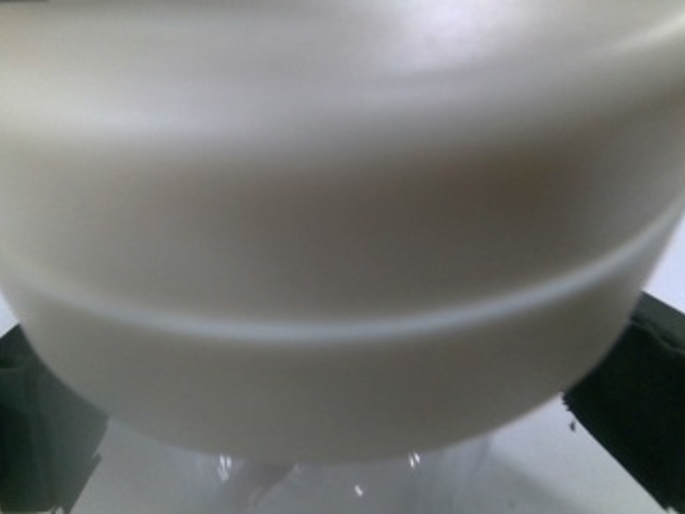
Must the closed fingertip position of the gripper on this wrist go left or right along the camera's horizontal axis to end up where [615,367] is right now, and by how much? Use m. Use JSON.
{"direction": "right", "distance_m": 0.043}

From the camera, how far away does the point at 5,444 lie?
0.057m

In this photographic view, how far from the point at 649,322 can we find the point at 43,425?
87mm

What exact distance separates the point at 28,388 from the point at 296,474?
0.280ft

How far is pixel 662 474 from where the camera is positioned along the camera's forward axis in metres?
0.070

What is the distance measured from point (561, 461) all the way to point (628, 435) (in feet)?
0.215

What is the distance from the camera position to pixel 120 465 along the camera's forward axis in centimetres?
12.4

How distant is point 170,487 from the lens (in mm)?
121

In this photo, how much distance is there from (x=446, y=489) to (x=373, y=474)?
0.019m

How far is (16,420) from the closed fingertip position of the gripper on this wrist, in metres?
0.071

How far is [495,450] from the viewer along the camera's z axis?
0.132 metres

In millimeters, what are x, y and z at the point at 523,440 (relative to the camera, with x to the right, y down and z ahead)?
(50, 51, 135)

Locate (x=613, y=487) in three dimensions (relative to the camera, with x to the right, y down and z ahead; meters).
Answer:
(0.069, 0.059, 0.126)

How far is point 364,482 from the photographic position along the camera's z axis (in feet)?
0.408

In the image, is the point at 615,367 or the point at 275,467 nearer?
the point at 615,367

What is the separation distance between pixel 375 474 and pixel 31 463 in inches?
3.55

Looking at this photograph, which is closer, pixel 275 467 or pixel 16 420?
pixel 16 420

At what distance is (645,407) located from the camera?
71 mm

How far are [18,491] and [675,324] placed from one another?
9.5 cm

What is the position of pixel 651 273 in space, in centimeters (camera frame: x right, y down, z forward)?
(11.7, 0.6, 18.8)

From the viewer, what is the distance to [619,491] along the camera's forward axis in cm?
12.6

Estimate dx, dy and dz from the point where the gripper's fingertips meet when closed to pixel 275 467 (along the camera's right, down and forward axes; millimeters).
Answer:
(-17, 51, 13)

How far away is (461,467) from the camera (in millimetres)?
128
